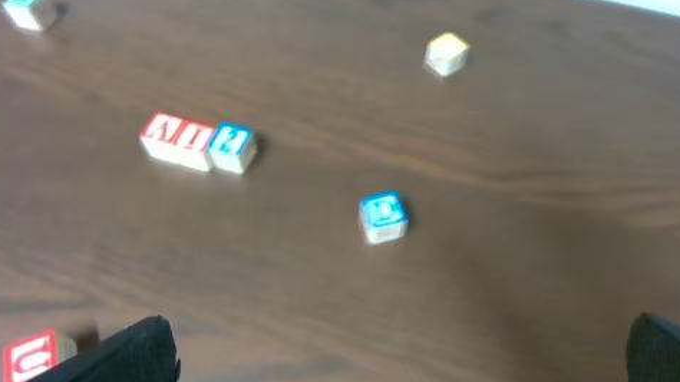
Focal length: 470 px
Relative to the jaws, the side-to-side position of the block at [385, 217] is 1.0 centimeters to the left.
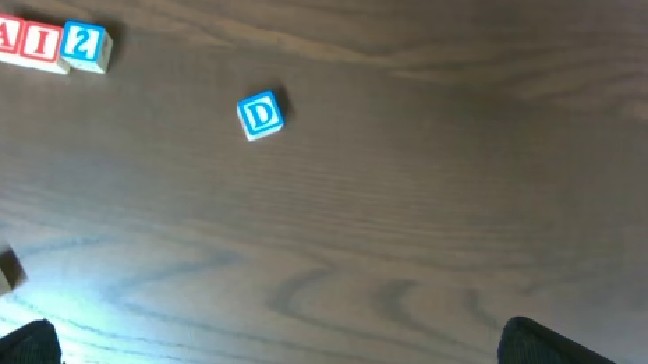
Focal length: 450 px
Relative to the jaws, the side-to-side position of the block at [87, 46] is 14.8 centimeters to the left.
